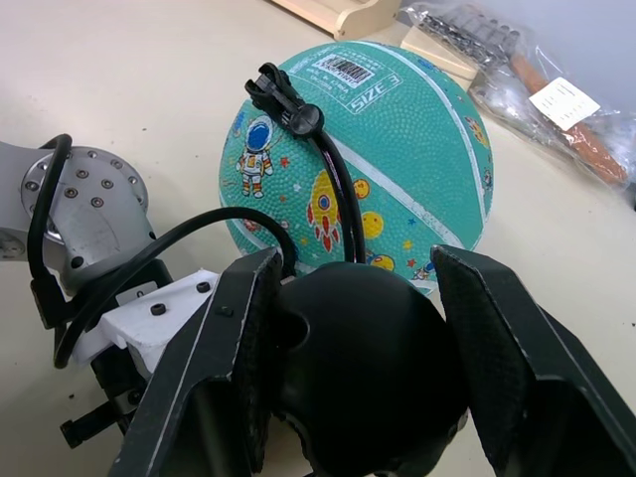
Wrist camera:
### What distance separates the point at (323, 143) from the point at (421, 141), in centimeters? No need to be exact. Write numbers in words.
Five centimetres

### What distance separates the point at (233, 144) from the point at (339, 375), in centimeters? No need to be exact. Write numbers in words.
Seventeen centimetres

### What distance separates the point at (269, 228) from the point at (63, 297), in centimeters? No need to be exact. Write numbers in words.
Ten centimetres

### Camera-wise, the point at (51, 205) or the point at (233, 144), which is closer?
The point at (51, 205)

### is the camera less than 36 centimetres away from the point at (421, 141)
Answer yes or no.
Yes

### From the camera's point of view, which is nearer: the point at (63, 297) or the point at (339, 375)?
The point at (339, 375)

### What distance separates the point at (269, 228) from the camera, in centimeters? No need to be exact. Write numbers in words.
Nineteen centimetres

### Please tell me the depth of the point at (323, 143) as seen from the camera. In centimeters, please. No need to be exact. Write numbers in words.
Sixteen centimetres

